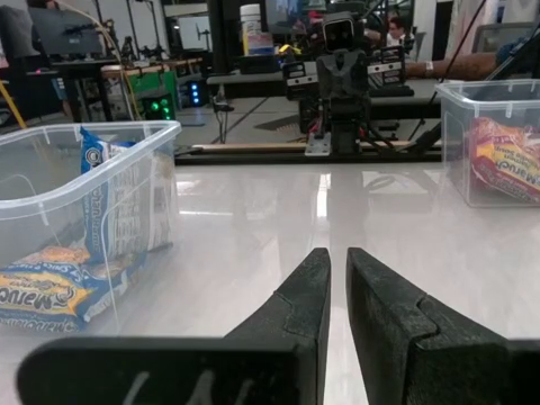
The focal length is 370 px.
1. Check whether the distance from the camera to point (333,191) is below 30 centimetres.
no
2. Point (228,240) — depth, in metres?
0.484
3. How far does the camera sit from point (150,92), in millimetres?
5047
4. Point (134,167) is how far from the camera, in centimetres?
36.4
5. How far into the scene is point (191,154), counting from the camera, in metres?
0.850
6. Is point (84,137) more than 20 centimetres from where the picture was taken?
yes
